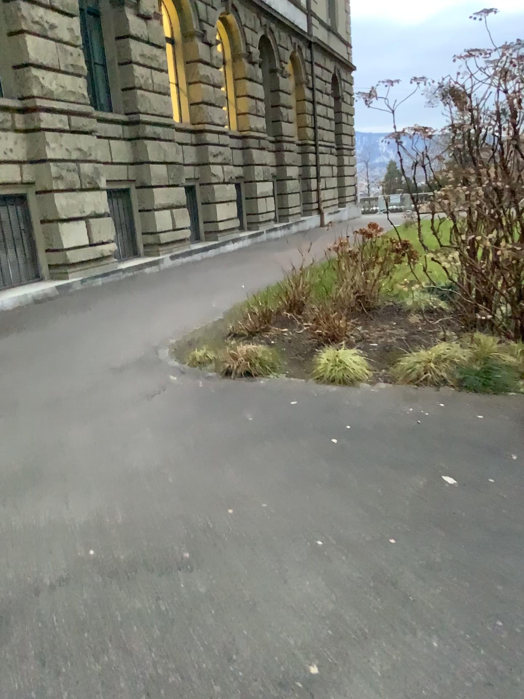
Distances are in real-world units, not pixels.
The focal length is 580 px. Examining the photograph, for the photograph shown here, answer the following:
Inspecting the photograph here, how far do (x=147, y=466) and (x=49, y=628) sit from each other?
128 centimetres

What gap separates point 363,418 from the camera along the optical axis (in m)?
3.94

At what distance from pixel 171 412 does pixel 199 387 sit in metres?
0.53

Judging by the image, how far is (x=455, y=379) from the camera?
439 centimetres

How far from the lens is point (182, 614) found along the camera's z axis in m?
2.21

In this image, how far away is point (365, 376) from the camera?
463cm

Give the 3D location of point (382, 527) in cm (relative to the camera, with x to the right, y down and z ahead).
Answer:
(56, 85, 268)

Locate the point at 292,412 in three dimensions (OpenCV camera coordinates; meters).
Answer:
(0.22, 0.50, 4.11)

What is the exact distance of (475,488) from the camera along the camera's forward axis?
294 cm

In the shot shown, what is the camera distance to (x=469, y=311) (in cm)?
463

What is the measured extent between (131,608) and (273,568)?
0.59 metres

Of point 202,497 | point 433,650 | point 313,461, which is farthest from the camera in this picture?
point 313,461

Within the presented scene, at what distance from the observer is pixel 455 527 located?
264 cm

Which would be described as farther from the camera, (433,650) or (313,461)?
(313,461)

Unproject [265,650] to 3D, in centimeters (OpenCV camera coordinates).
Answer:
(1, 107, 202)

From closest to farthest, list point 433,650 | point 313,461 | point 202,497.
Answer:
point 433,650 < point 202,497 < point 313,461

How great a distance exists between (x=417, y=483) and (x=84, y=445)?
211 cm

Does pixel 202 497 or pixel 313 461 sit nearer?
pixel 202 497

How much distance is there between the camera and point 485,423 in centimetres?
371

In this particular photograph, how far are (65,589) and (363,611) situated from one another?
3.96 feet

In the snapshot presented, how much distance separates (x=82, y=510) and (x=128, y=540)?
429 millimetres

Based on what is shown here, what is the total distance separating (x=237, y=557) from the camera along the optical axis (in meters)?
2.53
